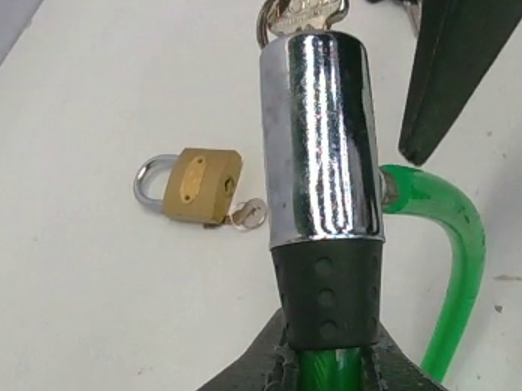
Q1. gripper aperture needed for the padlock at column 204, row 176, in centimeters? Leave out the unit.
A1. 4.8

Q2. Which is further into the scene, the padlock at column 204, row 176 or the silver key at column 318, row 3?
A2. padlock

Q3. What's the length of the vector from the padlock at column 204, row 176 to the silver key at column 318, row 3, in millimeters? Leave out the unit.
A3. 258

